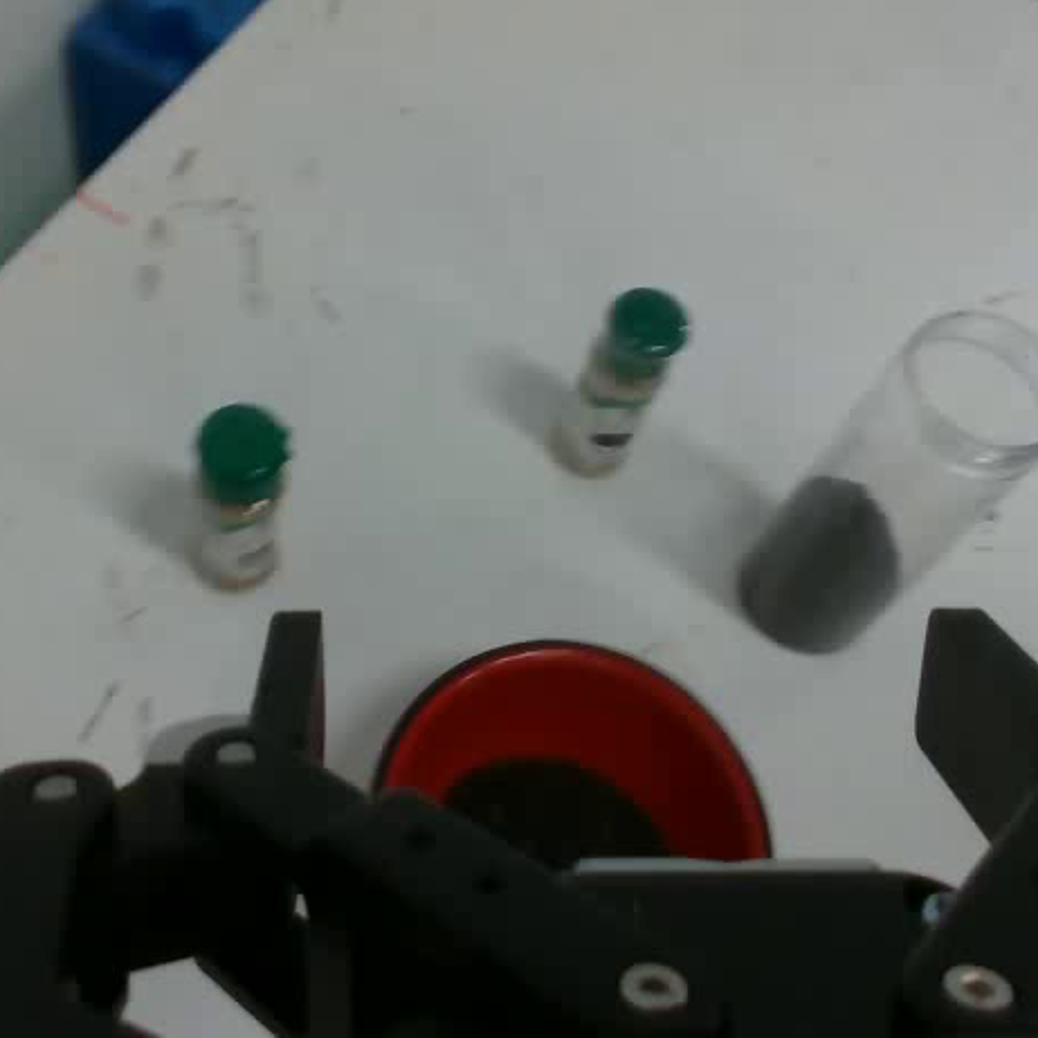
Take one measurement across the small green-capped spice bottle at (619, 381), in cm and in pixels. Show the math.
Actual size ≈ 3.3 cm
Edge pixels: (586, 365), (653, 398)
Size in pixels = sqrt((653 - 586)^2 + (398 - 365)^2) = 75 px
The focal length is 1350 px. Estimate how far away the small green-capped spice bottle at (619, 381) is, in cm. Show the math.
Distance = focal length * actual size / size in pixels = 1350 * 3.3 / 75 = 59.4 cm
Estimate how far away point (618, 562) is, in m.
0.639
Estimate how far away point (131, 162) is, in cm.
72.5
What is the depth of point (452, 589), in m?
0.623
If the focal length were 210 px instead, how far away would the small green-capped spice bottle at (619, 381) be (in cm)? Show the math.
Distance = focal length * actual size / size in pixels = 210 * 3.3 / 75 = 9.2 cm
